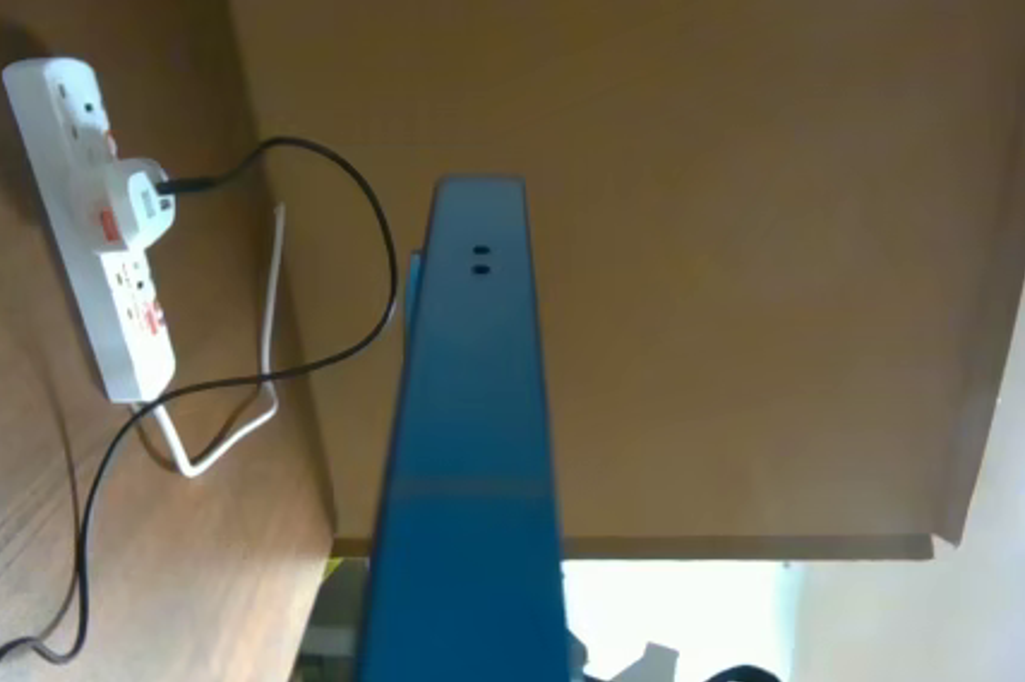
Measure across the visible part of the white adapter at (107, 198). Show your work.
Real size ≈ 20.5 cm
Edges: (61, 58), (168, 379)
Size in the image = sqrt((168 - 61)^2 + (379 - 58)^2) = 338 px
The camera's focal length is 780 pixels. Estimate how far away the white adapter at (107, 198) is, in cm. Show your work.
Depth = focal length * real size / size in the image = 780 * 20.5 / 338 = 47.3 cm
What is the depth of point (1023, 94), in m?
0.736
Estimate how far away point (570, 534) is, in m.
1.019
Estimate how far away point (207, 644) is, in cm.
63.1
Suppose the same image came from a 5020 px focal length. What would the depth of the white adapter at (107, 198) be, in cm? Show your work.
Depth = focal length * real size / size in the image = 5020 * 20.5 / 338 = 304.5 cm
